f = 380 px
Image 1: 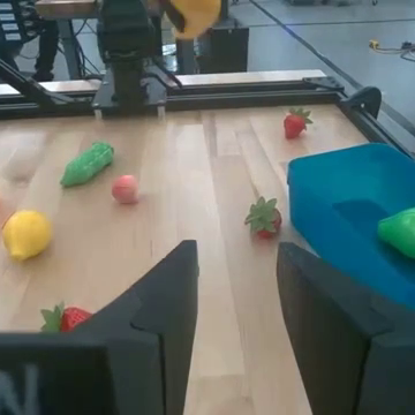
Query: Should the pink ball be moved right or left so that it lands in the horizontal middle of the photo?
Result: Right.
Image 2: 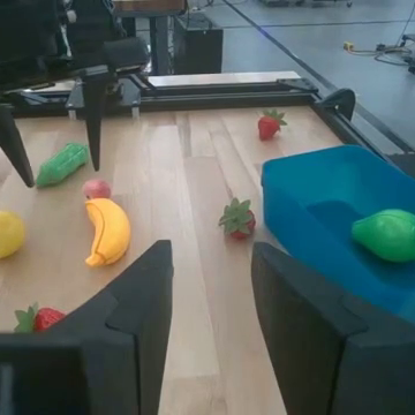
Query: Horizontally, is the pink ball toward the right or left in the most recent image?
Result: Left.
